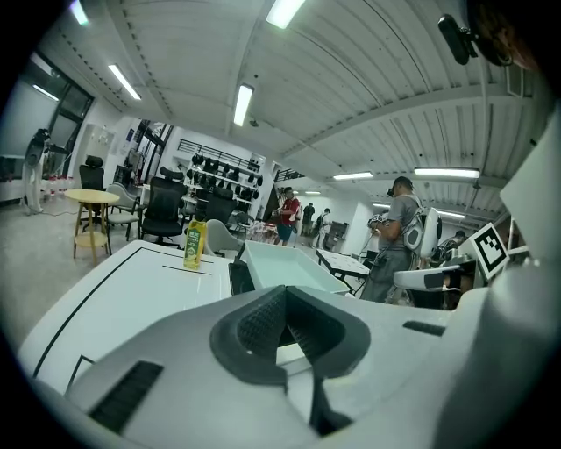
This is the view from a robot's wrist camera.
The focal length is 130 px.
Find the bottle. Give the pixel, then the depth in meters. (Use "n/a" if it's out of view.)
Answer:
(193, 245), 0.30 m
